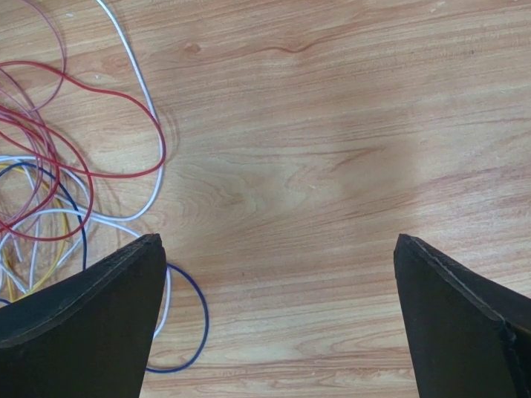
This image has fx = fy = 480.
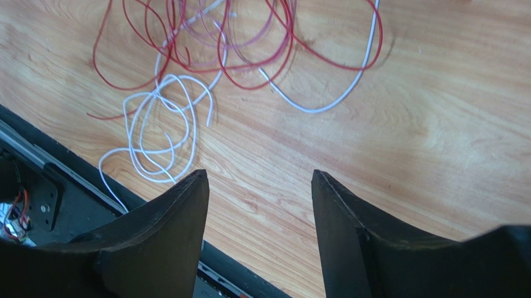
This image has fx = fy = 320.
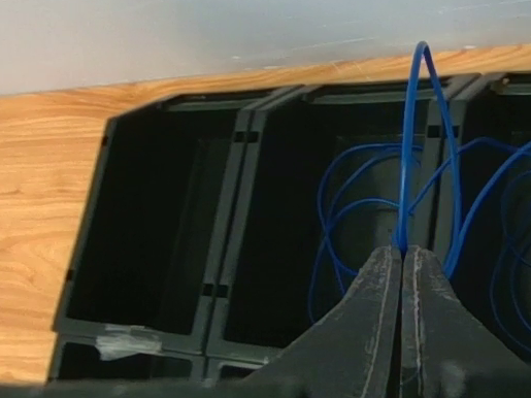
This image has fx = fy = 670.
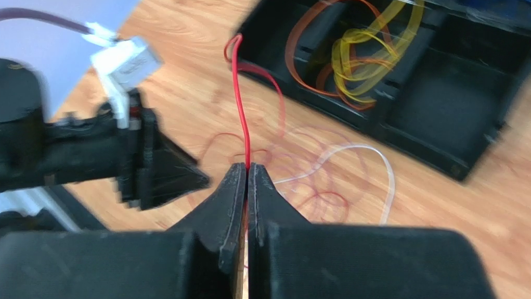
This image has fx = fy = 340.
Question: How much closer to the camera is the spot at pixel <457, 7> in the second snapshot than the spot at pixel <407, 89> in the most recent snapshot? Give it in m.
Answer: 0.265 m.

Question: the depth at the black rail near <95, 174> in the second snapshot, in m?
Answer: 0.391 m.

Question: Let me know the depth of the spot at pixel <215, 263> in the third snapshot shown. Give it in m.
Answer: 0.378 m.

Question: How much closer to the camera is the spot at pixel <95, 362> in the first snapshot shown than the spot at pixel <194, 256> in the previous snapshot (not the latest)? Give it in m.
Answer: 0.398 m.

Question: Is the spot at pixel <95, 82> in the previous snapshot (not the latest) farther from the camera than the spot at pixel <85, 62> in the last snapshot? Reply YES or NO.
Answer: NO.

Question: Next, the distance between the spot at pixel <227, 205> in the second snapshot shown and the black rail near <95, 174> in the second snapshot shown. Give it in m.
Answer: 0.198 m.

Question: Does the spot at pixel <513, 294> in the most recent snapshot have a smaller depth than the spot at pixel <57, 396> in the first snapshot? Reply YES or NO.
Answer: NO.

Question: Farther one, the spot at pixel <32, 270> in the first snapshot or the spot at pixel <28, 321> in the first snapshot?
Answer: The spot at pixel <32, 270> in the first snapshot.

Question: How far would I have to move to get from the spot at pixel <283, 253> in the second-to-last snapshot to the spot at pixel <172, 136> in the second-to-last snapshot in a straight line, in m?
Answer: 0.144 m.

